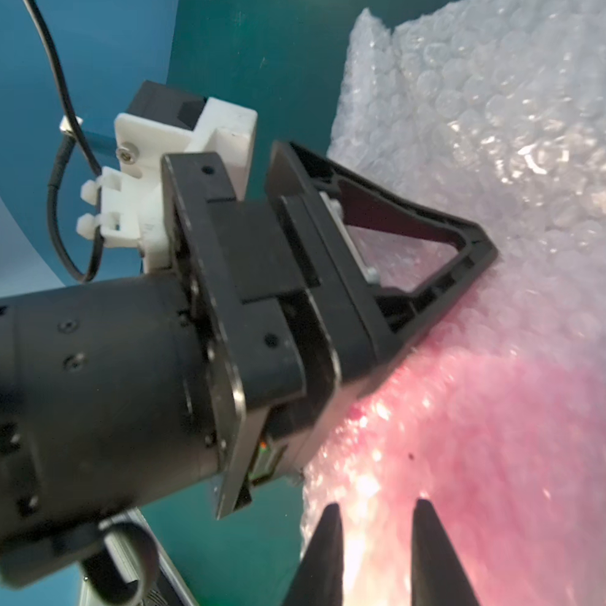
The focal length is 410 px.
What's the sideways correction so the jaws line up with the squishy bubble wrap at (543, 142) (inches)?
Right: 2.4 inches.
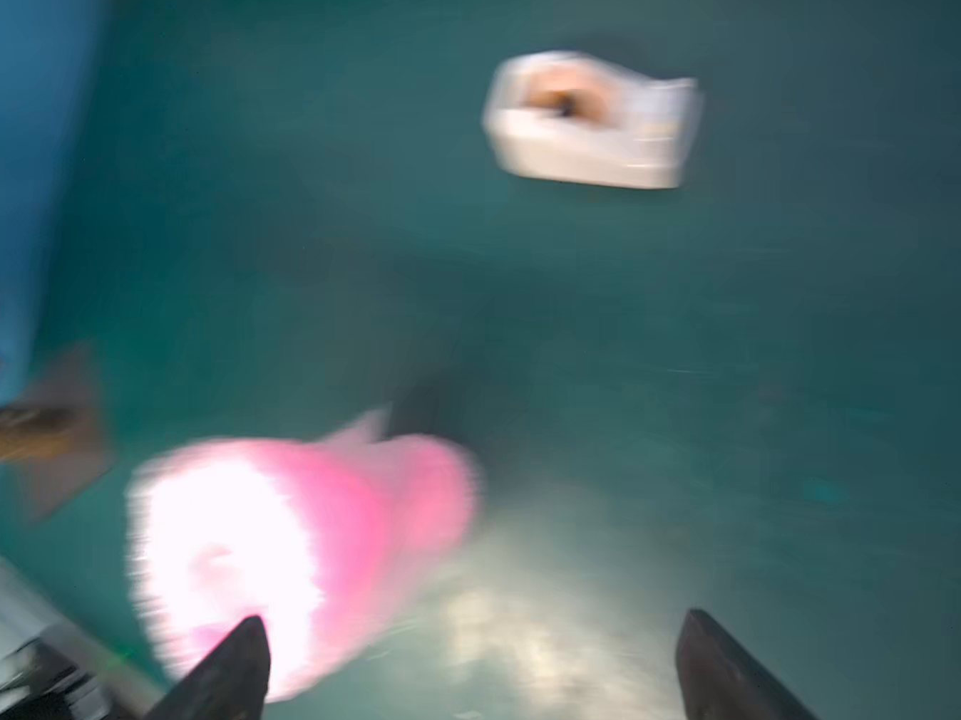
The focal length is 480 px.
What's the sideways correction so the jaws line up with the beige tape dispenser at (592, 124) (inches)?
Right: 3.2 inches.
